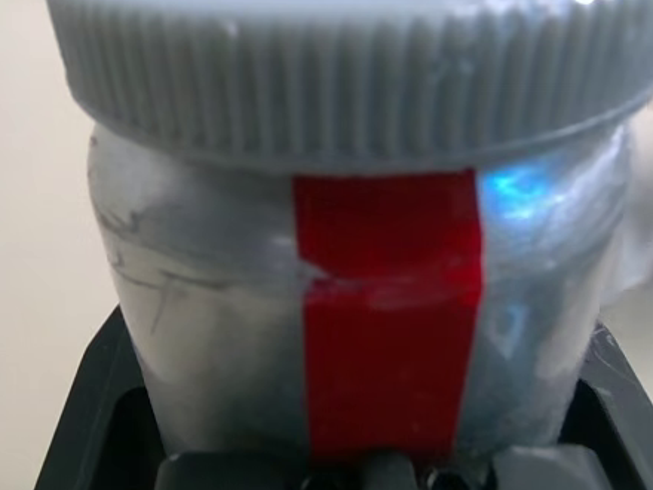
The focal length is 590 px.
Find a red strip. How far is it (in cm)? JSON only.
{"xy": [395, 241], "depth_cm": 5.5}
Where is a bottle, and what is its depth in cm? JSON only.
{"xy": [361, 100], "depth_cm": 4.9}
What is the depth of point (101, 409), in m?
0.080
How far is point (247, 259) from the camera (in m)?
0.057
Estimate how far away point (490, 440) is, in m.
0.067
